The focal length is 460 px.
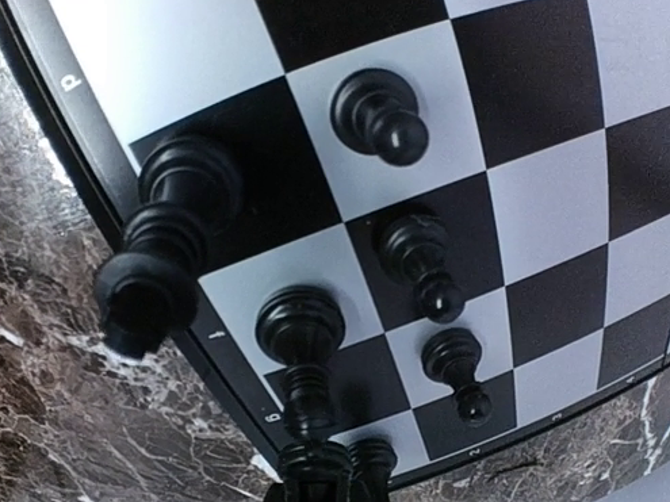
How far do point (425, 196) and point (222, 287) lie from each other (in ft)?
0.152

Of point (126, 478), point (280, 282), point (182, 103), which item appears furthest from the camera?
point (126, 478)

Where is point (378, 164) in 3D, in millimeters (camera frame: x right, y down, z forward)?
(8, -17, 88)

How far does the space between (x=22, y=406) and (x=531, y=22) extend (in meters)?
0.181

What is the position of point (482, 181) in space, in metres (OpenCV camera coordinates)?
(0.031, -0.014, 0.093)

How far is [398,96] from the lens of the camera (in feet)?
0.249

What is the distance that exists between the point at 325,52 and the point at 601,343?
0.381 feet

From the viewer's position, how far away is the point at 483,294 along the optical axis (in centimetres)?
10.8

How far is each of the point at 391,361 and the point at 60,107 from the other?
0.095 m

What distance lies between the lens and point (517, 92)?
0.084 metres

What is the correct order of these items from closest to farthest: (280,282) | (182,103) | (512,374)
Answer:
(182,103)
(280,282)
(512,374)

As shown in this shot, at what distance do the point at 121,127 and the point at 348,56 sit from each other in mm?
43

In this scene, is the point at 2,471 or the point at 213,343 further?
the point at 2,471

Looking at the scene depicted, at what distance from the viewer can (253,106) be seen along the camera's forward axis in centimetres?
7.9

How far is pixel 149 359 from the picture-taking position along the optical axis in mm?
124

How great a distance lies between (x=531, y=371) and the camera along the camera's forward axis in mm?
126

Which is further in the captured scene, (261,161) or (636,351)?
(636,351)

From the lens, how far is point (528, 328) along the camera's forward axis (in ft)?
0.382

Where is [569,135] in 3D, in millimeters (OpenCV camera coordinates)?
(51, -25, 90)

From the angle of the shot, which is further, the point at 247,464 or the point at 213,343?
the point at 247,464

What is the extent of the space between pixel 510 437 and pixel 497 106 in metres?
0.112

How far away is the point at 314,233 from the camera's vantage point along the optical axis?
3.66 inches

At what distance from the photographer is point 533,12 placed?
0.076 metres
